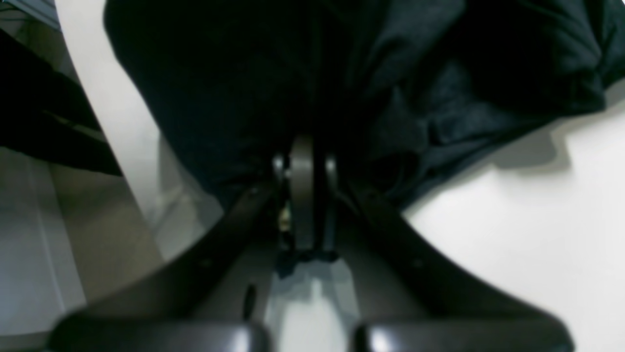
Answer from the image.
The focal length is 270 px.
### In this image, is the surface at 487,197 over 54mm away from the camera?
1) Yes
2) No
1

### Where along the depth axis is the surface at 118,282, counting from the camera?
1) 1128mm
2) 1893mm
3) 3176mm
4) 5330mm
1

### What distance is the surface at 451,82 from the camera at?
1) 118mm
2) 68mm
1

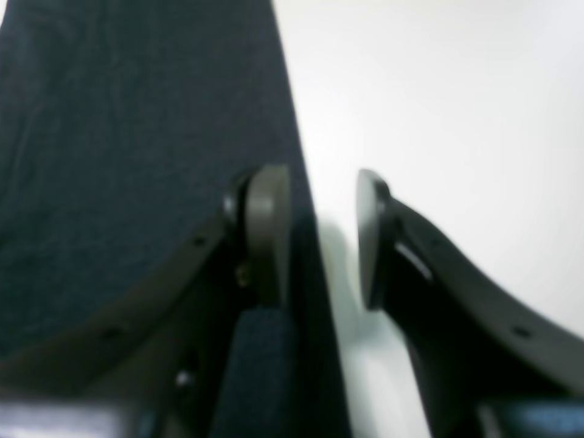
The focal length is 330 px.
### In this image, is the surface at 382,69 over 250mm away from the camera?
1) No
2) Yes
1

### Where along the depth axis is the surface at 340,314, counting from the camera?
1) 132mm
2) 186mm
1

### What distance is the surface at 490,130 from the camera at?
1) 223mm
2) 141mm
2

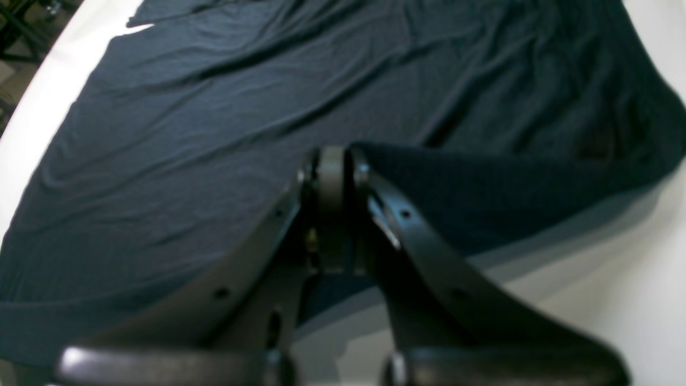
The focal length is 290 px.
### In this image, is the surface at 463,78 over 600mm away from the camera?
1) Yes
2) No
2

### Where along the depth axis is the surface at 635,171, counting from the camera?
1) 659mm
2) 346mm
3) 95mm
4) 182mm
4

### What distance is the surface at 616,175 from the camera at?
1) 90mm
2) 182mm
2

